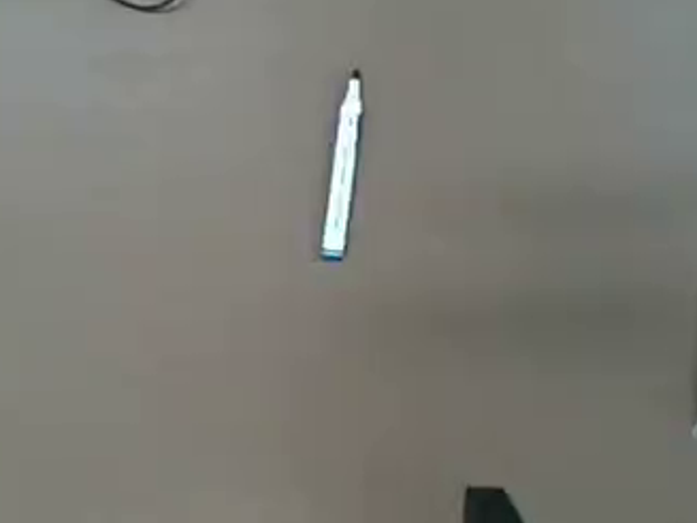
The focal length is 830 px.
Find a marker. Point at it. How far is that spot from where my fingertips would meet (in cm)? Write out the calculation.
Where the fingertips would meet: at (226, 500), depth ≈ 15.6 cm
Marker: at (342, 165), depth ≈ 59.7 cm
Ahead = object depth - fingertip depth = 59.7 - 15.6 = 44.1 cm
Right of the fingertips ≈ 6.0 cm
Down from the fingertips ≈ -9.8 cm
Distance = √(ahead² + right² + down²) = √(44.1² + 6.0² + (-9.8)²) = 45.6 cm
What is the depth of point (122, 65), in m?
0.61
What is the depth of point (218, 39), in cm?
59.8
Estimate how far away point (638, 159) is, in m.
0.59
